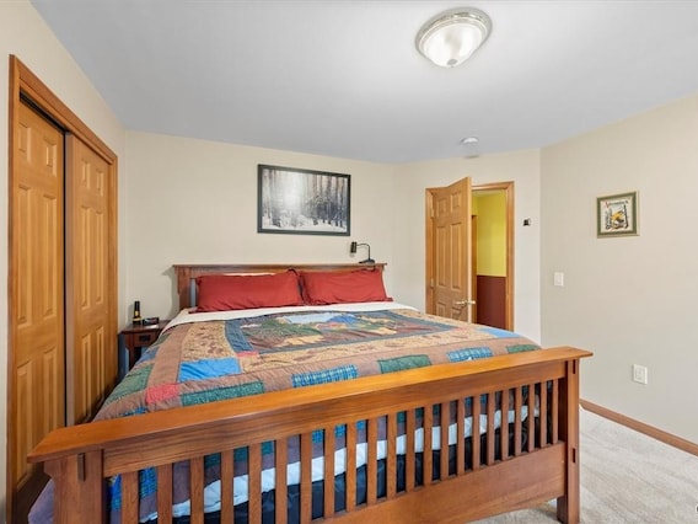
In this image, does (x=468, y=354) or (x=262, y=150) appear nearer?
(x=468, y=354)

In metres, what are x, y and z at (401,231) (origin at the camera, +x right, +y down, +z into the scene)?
(0.61, -0.35, 3.92)

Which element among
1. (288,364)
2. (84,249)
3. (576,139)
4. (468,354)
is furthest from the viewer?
(576,139)

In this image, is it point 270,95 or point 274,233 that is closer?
point 270,95

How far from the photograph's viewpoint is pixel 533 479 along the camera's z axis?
144 cm

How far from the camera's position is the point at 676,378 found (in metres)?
2.24

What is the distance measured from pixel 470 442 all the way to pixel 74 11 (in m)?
2.55

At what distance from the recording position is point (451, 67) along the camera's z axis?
5.90 ft

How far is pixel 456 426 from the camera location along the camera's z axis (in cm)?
135

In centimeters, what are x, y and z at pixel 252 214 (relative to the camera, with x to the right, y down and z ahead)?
(-94, -46, 332)

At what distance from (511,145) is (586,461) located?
260cm

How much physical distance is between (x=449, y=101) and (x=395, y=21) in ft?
3.02

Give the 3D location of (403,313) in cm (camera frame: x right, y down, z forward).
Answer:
(42, 39, 257)

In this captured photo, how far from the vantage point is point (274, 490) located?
1052 millimetres

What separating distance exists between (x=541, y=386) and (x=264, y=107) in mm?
2424

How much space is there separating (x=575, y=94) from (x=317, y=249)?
8.11ft

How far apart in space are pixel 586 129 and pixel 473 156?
1.00m

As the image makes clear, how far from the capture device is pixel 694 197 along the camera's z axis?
2.17m

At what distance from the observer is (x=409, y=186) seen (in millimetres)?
3878

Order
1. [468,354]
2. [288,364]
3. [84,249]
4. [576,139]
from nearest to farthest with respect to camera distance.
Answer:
[288,364]
[468,354]
[84,249]
[576,139]

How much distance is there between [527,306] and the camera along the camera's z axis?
3.37m

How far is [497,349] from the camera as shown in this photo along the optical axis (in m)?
1.59

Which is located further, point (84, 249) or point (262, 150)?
point (262, 150)
